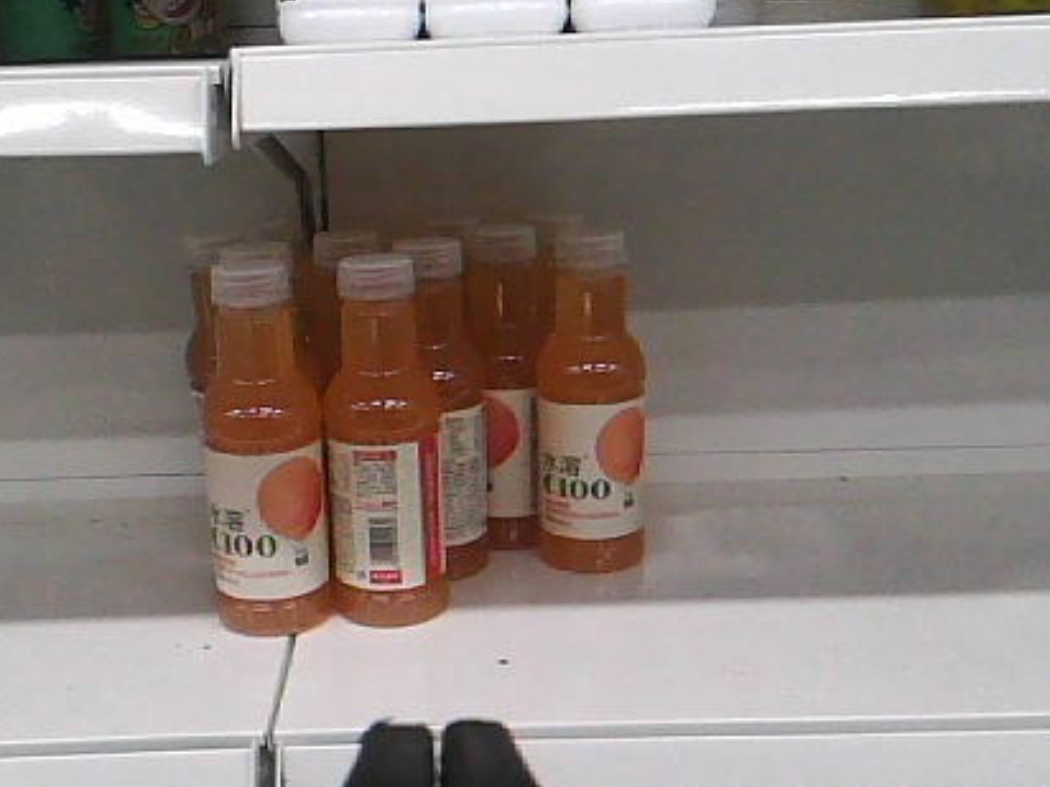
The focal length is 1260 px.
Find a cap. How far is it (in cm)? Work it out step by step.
Location: (368, 278)
Edges: (340, 276), (414, 276)
Size in the image = 414 - 340 = 74 px
True size ≈ 3.8 cm
Distance from the camera = focal length × true size / size in the image = 1260 × 3.8 / 74 = 64.7 cm
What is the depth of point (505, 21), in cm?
54.9
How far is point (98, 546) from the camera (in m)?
0.813
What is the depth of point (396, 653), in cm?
65.9
